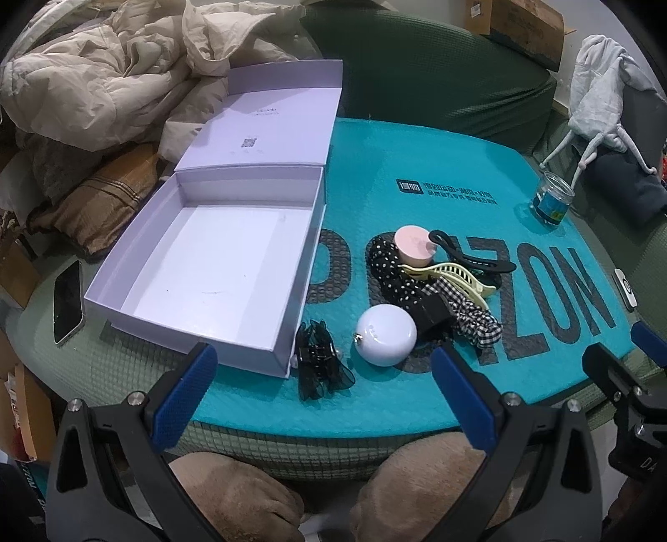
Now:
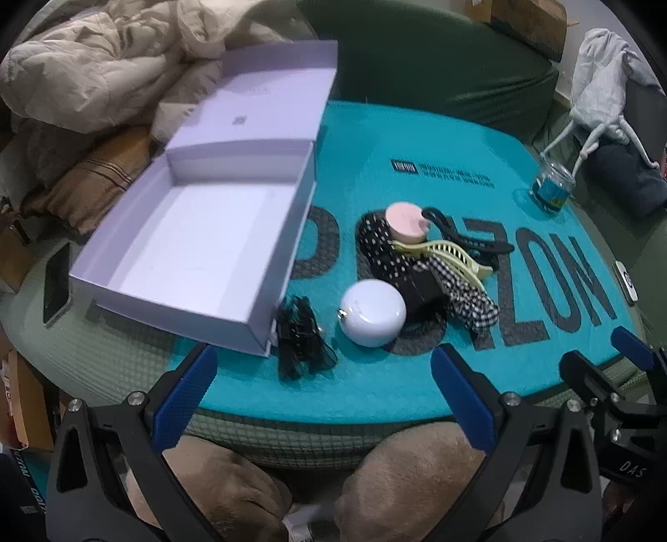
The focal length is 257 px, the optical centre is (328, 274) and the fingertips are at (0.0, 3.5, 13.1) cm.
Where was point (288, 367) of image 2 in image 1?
[309, 388]
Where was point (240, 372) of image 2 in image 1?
[262, 394]
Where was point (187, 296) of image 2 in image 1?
[207, 322]
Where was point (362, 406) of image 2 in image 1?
[378, 421]
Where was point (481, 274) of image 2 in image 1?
[485, 293]
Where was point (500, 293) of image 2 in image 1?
[503, 310]
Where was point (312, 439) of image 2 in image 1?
[331, 452]
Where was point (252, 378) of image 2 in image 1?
[274, 398]
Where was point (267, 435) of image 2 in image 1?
[288, 450]
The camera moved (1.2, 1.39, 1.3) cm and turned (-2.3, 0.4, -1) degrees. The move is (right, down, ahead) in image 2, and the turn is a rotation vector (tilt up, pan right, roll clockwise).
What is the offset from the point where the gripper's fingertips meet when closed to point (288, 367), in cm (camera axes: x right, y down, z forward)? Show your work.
In image 1: (309, 388)
Lens distortion: small
With the camera's turn undone = (309, 388) rotated by (2.3, -0.4, 1) degrees = (306, 376)
Parallax in x = 306 - 288 = 18 px
Pixels from centre = 306 - 328 = -22 px
Depth = (focal length · move right - pixels from centre · move ahead) / parallax = (257 · 1.2 - (-22) · 1.3) / 18 = (308.4 - (-28.6)) / 18 = 337 / 18 = 18.7 cm
Right of the camera ≈ -3.1 cm
Down from the camera ≈ 7.2 cm
Offset = (right, down, depth) - fingertips = (-3.1, 7.2, 18.7) - (0.0, 3.5, 13.1) = (-3.1, 3.7, 5.6) cm
Between the fingers? no
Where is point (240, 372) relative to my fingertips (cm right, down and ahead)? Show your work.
In image 1: (262, 394)
Lens distortion: too large to triangulate
Depth by eye ≈ 19.2 cm
Right of the camera ≈ -7.2 cm
Down from the camera ≈ 8.1 cm
Offset = (right, down, depth) - fingertips = (-7.2, 8.1, 19.2) - (0.0, 3.5, 13.1) = (-7.2, 4.6, 6.1) cm
Between the fingers? no
